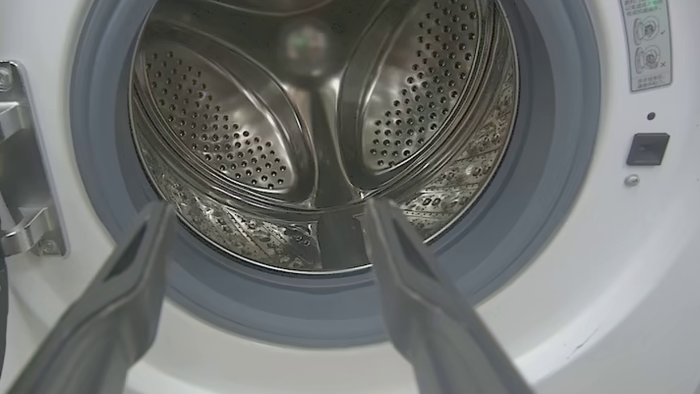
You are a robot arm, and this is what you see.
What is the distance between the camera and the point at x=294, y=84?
~0.678 m
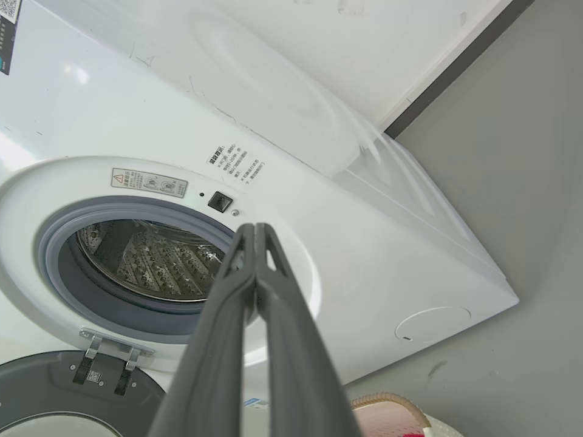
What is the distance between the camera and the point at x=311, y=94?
~0.566 m
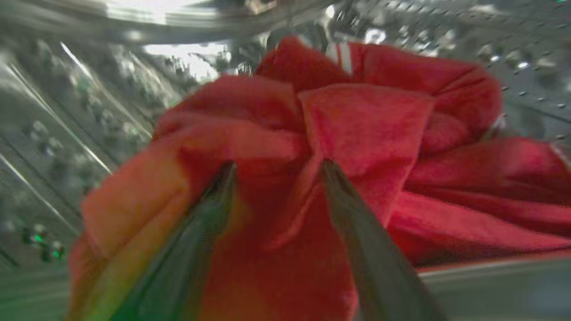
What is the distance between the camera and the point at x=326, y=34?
~0.283 m
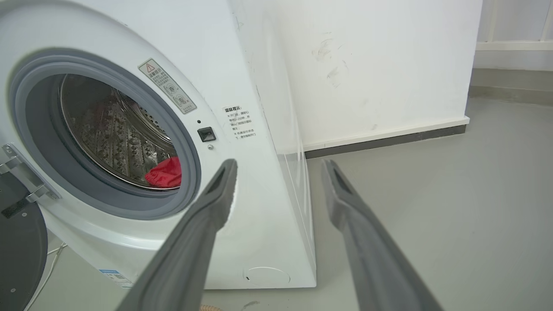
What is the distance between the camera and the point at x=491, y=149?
~0.755 m
